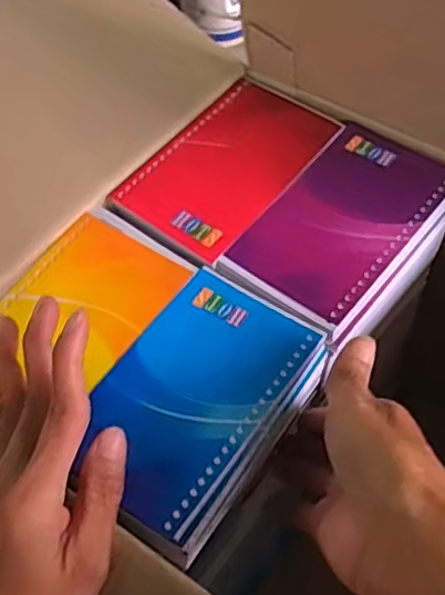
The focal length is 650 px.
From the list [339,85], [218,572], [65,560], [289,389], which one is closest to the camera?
[65,560]

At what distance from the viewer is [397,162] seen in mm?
413

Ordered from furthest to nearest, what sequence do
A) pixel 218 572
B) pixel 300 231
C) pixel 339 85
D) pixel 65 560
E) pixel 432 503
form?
pixel 218 572
pixel 339 85
pixel 300 231
pixel 65 560
pixel 432 503

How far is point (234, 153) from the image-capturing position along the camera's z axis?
0.424m

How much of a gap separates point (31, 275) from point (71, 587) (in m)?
0.181

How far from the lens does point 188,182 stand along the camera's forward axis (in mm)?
412

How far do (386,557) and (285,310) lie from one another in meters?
0.160

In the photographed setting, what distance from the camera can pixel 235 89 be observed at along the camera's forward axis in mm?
460

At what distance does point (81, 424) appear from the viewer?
275 millimetres

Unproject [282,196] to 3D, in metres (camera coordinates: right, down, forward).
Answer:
(0.036, -0.060, 0.402)

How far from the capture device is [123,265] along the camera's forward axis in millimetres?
386

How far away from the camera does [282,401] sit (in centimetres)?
33.2

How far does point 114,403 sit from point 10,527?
88 mm

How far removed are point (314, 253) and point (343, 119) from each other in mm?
111

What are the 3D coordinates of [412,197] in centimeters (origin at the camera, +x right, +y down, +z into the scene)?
(11.2, -5.8, 39.4)

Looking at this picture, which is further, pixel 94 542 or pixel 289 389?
pixel 289 389

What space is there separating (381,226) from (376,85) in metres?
0.104

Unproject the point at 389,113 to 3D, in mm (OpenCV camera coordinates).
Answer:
(107, -118, 436)

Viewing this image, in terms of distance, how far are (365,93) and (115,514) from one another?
30.6cm

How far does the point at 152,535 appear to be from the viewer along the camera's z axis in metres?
0.291

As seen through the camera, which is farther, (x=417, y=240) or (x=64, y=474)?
(x=417, y=240)

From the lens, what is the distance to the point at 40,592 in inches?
10.24

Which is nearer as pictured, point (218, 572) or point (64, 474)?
point (64, 474)
